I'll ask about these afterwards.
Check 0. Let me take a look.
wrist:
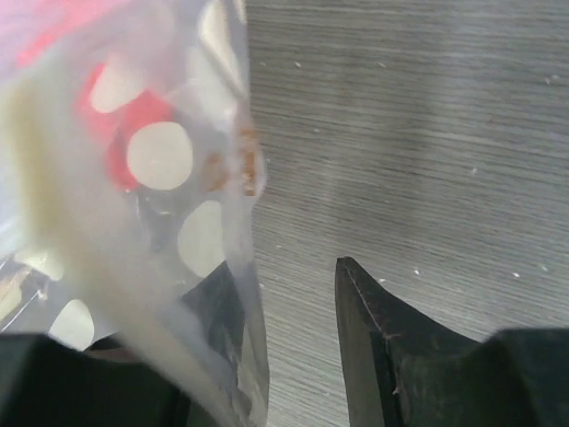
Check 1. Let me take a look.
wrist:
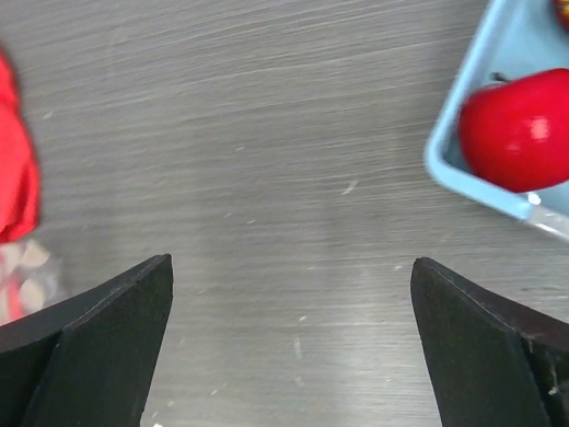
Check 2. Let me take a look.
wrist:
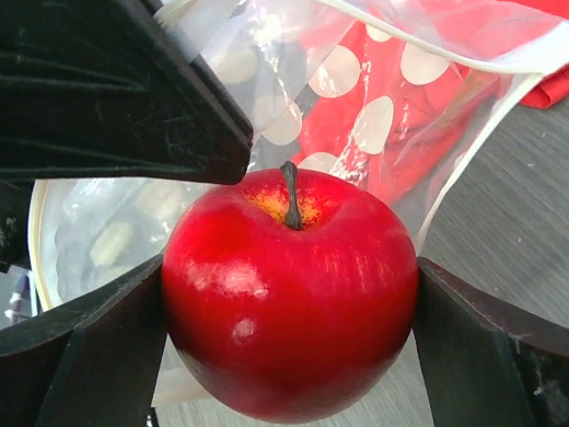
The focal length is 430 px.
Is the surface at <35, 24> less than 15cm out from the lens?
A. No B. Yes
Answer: B
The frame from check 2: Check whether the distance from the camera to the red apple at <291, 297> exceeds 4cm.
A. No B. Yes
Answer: B
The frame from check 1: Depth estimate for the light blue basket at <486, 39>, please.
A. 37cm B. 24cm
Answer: B
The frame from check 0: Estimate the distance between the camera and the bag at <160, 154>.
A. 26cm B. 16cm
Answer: A
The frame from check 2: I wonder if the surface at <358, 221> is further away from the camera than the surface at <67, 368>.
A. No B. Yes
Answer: B
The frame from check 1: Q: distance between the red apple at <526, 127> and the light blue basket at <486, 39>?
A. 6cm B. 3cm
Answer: A
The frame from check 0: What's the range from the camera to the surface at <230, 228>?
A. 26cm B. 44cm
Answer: A
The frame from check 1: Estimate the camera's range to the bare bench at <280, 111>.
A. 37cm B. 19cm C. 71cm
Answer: A
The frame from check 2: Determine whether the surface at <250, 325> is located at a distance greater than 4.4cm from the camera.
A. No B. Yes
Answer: B
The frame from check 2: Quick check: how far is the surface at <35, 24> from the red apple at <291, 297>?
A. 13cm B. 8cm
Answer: B
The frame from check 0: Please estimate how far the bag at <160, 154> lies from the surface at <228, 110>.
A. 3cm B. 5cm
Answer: B
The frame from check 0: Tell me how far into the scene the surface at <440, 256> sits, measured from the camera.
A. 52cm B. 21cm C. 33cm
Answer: B
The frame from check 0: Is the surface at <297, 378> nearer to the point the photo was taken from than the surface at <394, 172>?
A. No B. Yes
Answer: A
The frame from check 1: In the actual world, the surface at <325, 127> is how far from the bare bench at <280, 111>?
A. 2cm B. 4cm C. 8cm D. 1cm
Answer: B
